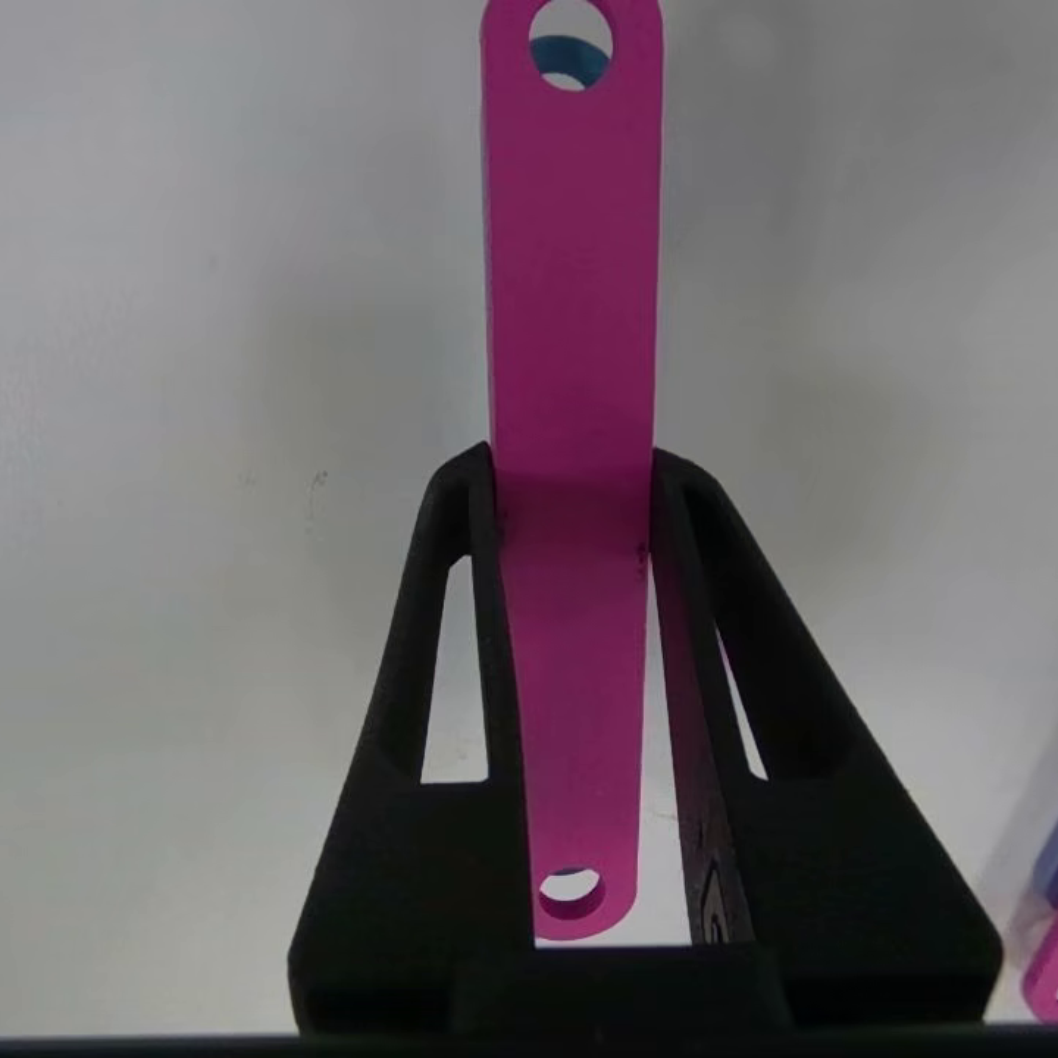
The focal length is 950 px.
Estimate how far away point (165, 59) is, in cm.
13.7
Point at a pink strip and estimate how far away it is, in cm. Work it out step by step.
Pixel: (573, 293)
Edges: (494, 470), (651, 470)
Size in pixels = 651 - 494 = 157 px
Physical size ≈ 2.0 cm
Depth = focal length * physical size / size in pixels = 950 * 2.0 / 157 = 12.1 cm
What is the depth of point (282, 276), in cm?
14.6
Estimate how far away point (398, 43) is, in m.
0.138
